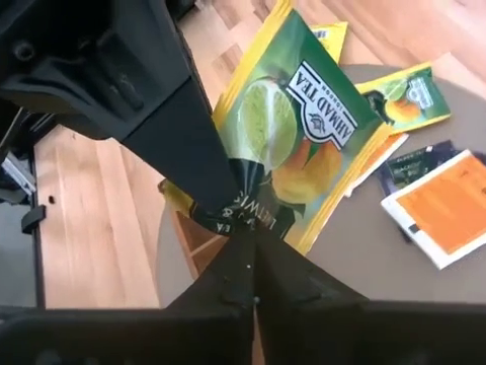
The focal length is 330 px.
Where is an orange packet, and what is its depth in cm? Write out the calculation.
Pixel: (459, 207)
Edges: (437, 168), (483, 244)
Size in pixels = √((483 − 437)² + (244 − 168)²) = 89 px
Real size ≈ 6.6 cm
Distance = focal length × real size ÷ size in pixels = 330 × 6.6 ÷ 89 = 24.5 cm
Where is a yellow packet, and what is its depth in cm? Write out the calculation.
Pixel: (301, 128)
Edges: (220, 233), (336, 64)
Size in pixels = √((336 − 220)² + (233 − 64)²) = 205 px
Real size ≈ 5.8 cm
Distance = focal length × real size ÷ size in pixels = 330 × 5.8 ÷ 205 = 9.3 cm
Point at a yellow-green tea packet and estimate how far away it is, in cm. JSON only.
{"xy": [404, 96], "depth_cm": 30.7}
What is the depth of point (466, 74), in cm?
29.6
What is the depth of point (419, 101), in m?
0.300
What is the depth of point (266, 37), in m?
0.082
